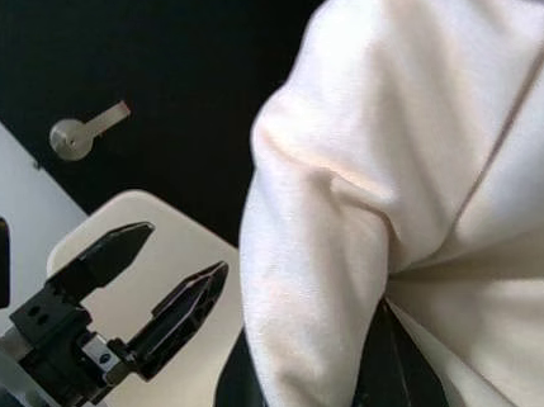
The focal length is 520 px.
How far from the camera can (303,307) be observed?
0.231 ft

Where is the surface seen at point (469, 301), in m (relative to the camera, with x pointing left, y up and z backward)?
(-0.037, -0.018, -0.097)

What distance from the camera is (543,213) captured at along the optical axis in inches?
3.36

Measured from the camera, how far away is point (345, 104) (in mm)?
97

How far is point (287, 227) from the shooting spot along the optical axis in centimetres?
7.6

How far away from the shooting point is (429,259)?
3.80 inches

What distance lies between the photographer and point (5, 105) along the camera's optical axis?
86.6cm

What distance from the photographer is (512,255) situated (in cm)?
9.4

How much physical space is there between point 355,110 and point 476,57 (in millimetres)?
21

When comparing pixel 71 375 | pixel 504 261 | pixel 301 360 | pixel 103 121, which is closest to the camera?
pixel 301 360

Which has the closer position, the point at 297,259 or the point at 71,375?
the point at 297,259

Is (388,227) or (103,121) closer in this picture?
(388,227)

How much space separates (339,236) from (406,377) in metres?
0.022

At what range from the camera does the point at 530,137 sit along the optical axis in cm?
7.8

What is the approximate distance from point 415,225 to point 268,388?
0.038m

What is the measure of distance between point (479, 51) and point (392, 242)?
0.110ft

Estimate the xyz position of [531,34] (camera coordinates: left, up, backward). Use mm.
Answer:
(-38, 24, -75)

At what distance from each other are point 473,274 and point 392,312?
0.026 m

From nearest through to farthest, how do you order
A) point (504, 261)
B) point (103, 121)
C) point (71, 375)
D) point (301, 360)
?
1. point (301, 360)
2. point (504, 261)
3. point (71, 375)
4. point (103, 121)

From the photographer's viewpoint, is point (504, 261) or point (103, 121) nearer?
point (504, 261)

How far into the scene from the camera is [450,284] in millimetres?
98

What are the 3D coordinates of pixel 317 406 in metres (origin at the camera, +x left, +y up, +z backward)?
(-0.006, -0.026, -0.067)
